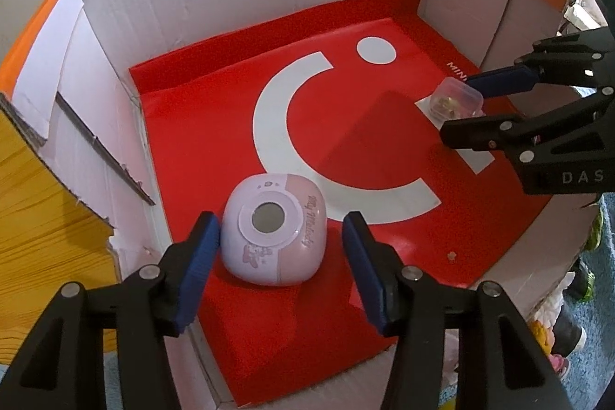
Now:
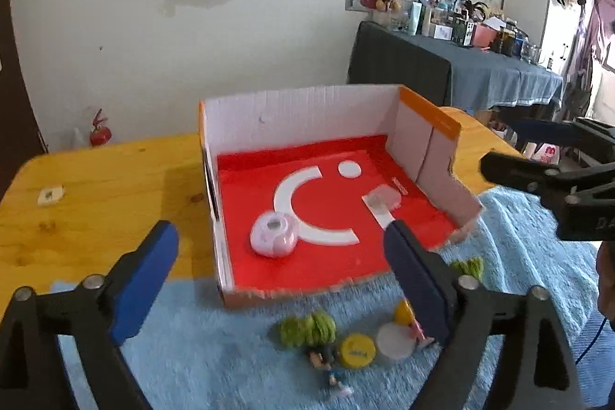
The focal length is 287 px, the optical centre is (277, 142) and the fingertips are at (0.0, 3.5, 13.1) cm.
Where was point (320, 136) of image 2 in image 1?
out of view
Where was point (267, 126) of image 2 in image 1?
out of view
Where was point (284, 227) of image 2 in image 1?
[294, 220]
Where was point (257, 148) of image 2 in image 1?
[204, 36]
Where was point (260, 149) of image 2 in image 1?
[211, 36]
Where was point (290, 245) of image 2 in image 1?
[315, 252]
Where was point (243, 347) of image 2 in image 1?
out of view
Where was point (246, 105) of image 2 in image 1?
out of view
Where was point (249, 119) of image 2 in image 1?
out of view
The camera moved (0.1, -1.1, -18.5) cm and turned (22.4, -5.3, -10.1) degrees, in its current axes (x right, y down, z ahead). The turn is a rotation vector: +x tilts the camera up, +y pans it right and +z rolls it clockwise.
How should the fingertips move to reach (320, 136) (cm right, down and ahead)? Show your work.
In image 1: out of view, so can't triangulate
Estimated depth: about 38.6 cm
Right of the camera = (x - centre x) * depth / focal length = (320 - 277) * 38.6 / 287 = 5.8 cm
Down from the camera = (y - centre y) * depth / focal length = (136 - 142) * 38.6 / 287 = -0.8 cm
Offset = (right, down, depth) - fingertips = (5.8, -0.8, 38.6) - (0.0, 3.5, 13.1) = (5.8, -4.3, 25.5) cm
Between the fingers? no
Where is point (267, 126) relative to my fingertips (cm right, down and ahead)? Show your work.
In image 1: out of view, so can't triangulate
Estimated depth: about 36.9 cm
Right of the camera = (x - centre x) * depth / focal length = (267 - 277) * 36.9 / 287 = -1.3 cm
Down from the camera = (y - centre y) * depth / focal length = (126 - 142) * 36.9 / 287 = -2.1 cm
Offset = (right, down, depth) - fingertips = (-1.3, -2.1, 36.9) - (0.0, 3.5, 13.1) = (-1.3, -5.6, 23.8) cm
Between the fingers? no
